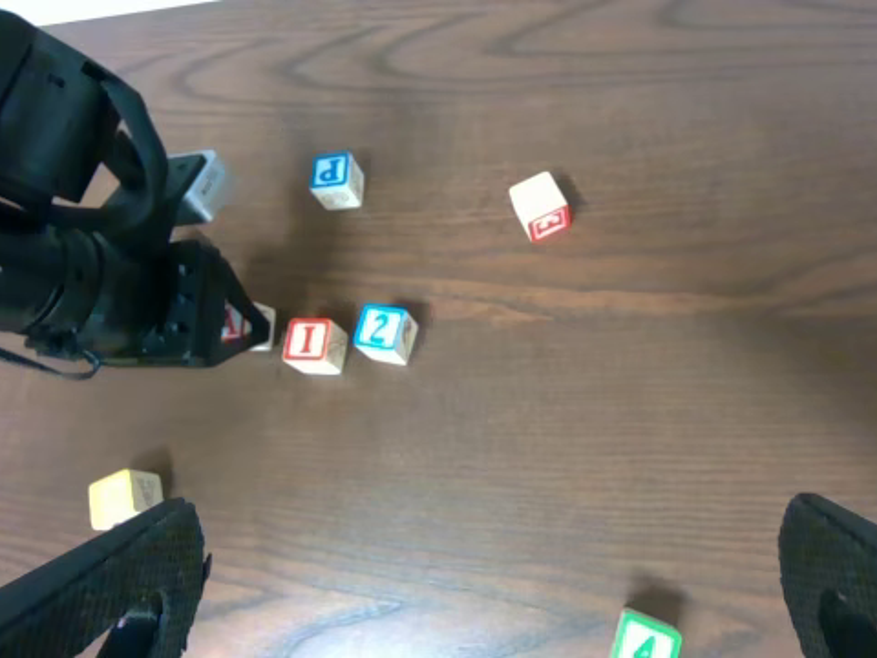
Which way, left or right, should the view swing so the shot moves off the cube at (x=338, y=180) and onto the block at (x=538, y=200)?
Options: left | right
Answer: right
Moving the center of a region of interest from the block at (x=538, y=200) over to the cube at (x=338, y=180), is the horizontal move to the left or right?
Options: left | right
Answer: left
